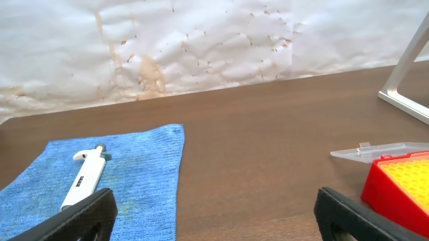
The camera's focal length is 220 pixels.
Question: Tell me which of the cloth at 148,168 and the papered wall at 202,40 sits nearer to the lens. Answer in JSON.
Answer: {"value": "cloth"}

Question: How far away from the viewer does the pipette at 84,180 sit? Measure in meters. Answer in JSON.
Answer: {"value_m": 0.329}

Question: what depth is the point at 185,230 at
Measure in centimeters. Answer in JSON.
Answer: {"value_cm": 26.6}

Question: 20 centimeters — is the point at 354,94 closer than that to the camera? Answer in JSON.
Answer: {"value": false}

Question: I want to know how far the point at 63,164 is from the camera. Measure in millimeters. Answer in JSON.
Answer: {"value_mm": 395}

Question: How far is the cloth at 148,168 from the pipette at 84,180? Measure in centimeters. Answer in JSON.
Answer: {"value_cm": 9.5}

